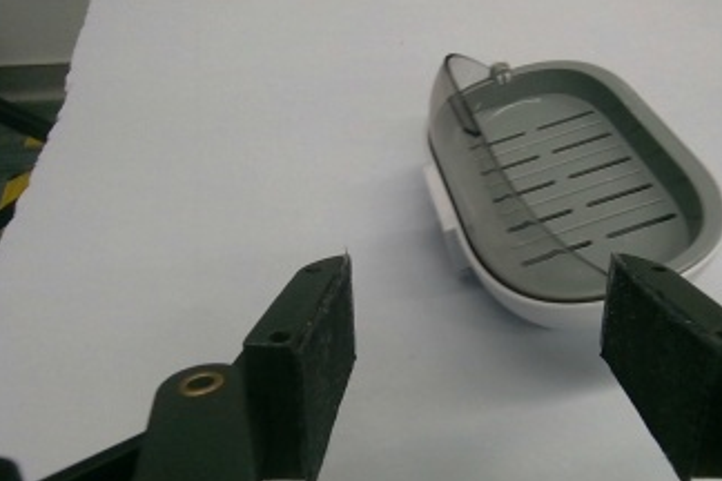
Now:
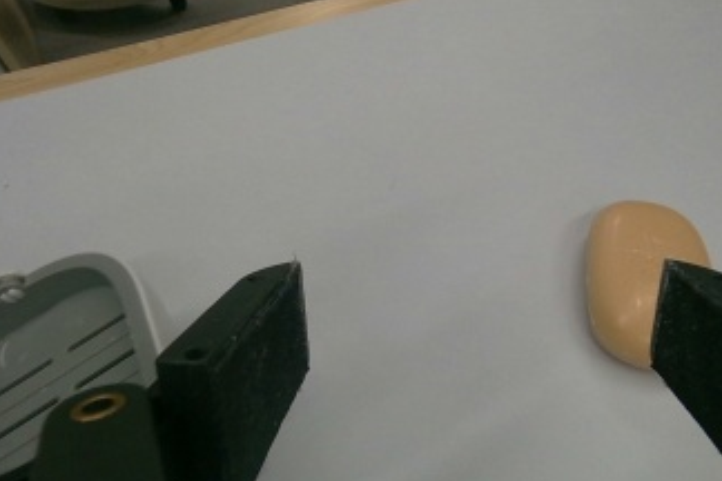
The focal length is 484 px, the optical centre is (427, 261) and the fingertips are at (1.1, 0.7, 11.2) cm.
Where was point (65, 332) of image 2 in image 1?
[535, 117]
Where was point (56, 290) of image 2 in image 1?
[528, 87]
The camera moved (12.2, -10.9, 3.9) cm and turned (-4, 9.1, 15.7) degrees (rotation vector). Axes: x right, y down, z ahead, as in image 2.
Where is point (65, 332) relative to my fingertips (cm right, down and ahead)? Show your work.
Same point in image 1: (535, 117)
Lens distortion: small
Corrected for the turn = (535, 117) rotated by (4, -9.1, -15.7) degrees = (411, 69)
Shift in x = 411 − 65 = 346 px
Pixels from centre = 411 − 427 = -16 px
Depth = (focal length × move right − pixels from centre × move ahead) ÷ shift = (484 × 12.2 − (-16) × 3.9) ÷ 346 = (5904.8 − (-62.4)) ÷ 346 = 5967.2 ÷ 346 = 17.2 cm
Right of the camera ≈ -13.0 cm
Down from the camera ≈ 2.6 cm
Offset = (right, down, depth) − fingertips = (-13.0, 2.6, 17.2) − (1.1, 0.7, 11.2) = (-14.1, 1.9, 6.0) cm
If I closed now, would that point be between the fingertips? no
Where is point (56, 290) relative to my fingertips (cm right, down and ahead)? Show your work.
Same point in image 1: (528, 87)
Lens distortion: small
Corrected for the turn = (528, 87) rotated by (4, -9.1, -15.7) degrees = (396, 40)
Shift in x = 396 − 56 = 340 px
Pixels from centre = 396 − 427 = -31 px
Depth = (focal length × move right − pixels from centre × move ahead) ÷ shift = (484 × 12.2 − (-31) × 3.9) ÷ 340 = (5904.8 − (-120.9)) ÷ 340 = 6025.7 ÷ 340 = 17.7 cm
Right of the camera = (x − centre x) × depth ÷ focal length = (56 − 427) × 17.7 ÷ 484 = -13.6 cm
Down from the camera = (y − centre y) × depth ÷ focal length = (290 − 261) × 17.7 ÷ 484 = 1.1 cm
Offset = (right, down, depth) − fingertips = (-13.6, 1.1, 17.7) − (1.1, 0.7, 11.2) = (-14.7, 0.4, 6.5) cm
If I closed now, would that point be between the fingertips? no
